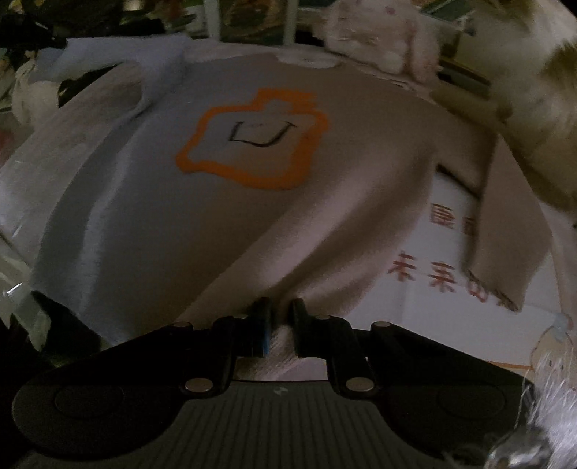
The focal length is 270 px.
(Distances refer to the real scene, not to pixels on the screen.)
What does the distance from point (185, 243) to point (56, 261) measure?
5.14 inches

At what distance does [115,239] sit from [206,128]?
0.152 meters

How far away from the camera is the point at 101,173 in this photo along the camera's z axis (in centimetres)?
23.7

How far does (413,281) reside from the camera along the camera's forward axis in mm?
188

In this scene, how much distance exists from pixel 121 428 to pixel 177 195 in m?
0.205

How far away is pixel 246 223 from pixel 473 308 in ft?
0.628

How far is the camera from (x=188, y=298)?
0.514 feet

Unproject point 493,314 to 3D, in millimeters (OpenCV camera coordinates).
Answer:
(169, 64, 171)

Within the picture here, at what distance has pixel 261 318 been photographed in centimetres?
9.8

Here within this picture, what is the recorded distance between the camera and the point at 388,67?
1.265ft

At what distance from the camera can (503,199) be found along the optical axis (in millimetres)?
221

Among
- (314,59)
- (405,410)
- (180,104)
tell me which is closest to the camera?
(405,410)

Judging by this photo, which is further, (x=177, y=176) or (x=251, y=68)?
(x=251, y=68)

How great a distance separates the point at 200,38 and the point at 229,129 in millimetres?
513

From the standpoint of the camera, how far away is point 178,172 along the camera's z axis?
0.233m

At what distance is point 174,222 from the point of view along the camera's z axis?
0.201 m

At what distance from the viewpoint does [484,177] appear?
0.779 feet

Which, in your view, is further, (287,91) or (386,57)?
(386,57)

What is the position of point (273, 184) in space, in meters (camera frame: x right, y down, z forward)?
(-0.012, -0.041, 0.223)

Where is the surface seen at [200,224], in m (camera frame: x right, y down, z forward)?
(-0.067, -0.008, 0.200)

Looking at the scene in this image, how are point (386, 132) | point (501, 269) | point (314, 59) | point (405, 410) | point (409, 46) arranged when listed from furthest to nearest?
point (314, 59), point (409, 46), point (386, 132), point (501, 269), point (405, 410)

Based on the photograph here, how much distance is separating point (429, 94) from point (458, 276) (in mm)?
333

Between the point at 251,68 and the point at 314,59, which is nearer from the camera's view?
the point at 251,68
